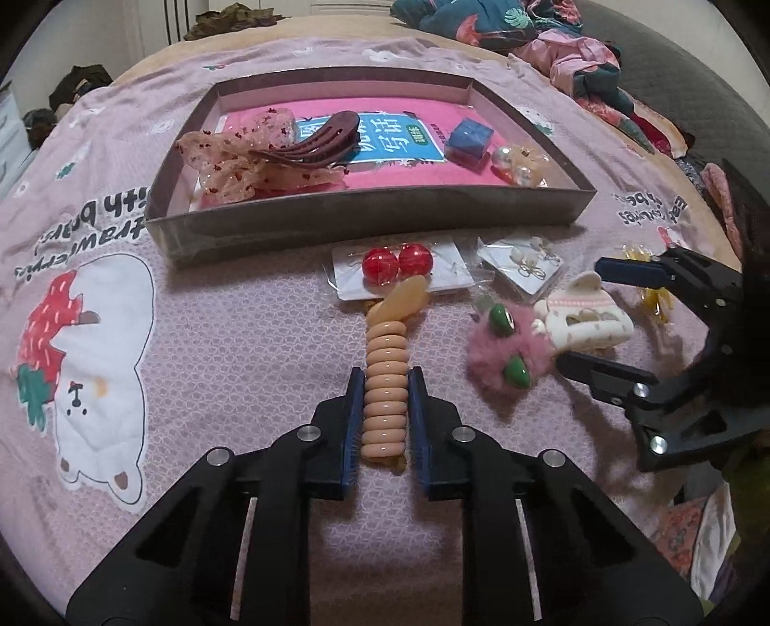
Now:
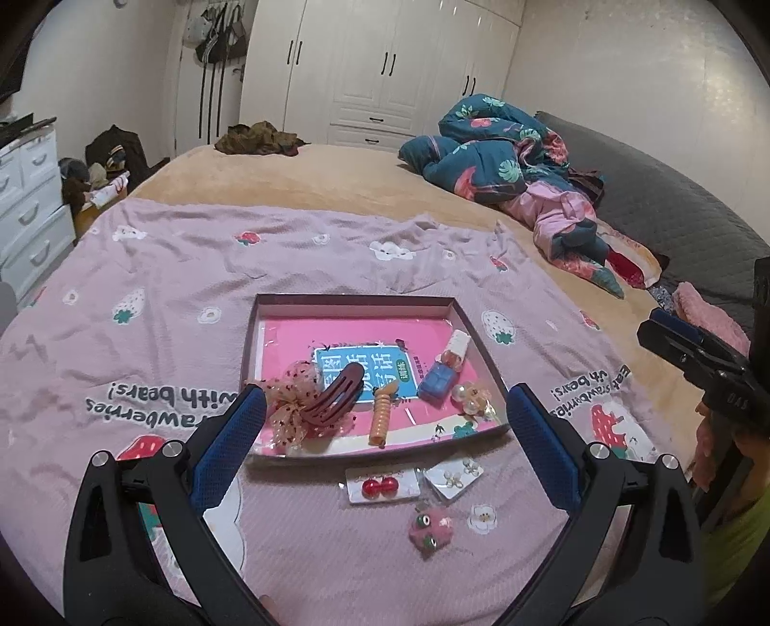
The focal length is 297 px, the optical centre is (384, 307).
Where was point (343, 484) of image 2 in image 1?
[328, 273]
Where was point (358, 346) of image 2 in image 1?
hidden
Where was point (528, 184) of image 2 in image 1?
[539, 33]
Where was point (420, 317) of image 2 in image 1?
[433, 98]
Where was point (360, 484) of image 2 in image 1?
[358, 266]
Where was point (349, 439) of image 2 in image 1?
hidden
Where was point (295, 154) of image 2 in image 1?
[273, 24]
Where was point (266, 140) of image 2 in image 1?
[240, 17]
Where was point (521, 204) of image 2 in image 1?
[534, 49]
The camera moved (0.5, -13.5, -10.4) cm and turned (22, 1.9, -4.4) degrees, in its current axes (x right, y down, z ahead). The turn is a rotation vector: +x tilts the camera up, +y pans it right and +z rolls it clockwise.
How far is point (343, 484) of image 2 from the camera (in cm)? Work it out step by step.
In image 1: (328, 273)
Lens distortion: too large to triangulate
Estimated depth ≈ 24.8 cm
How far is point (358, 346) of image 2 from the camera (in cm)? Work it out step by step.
In image 1: hidden, so can't triangulate
Estimated depth ≈ 39.2 cm
